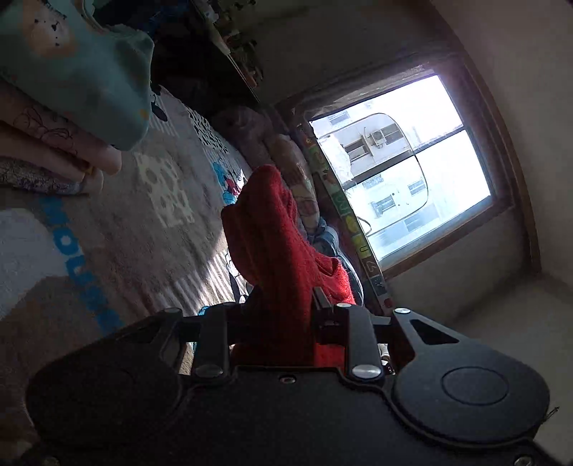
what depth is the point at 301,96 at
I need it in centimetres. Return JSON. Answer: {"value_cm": 169}
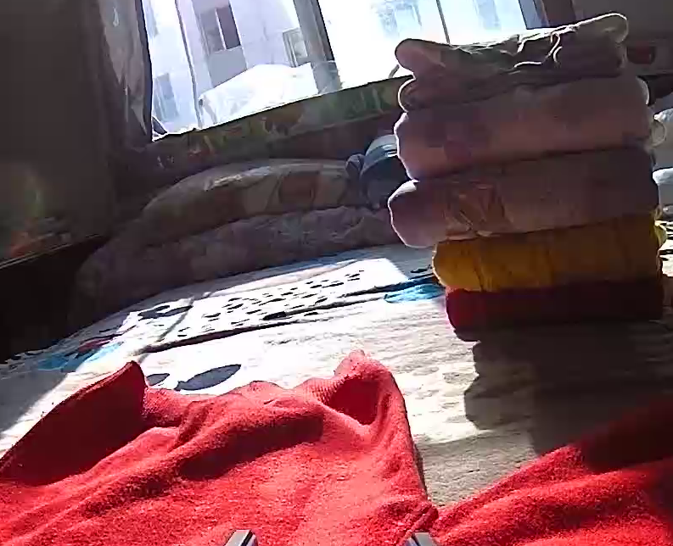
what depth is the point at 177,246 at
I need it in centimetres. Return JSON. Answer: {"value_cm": 157}
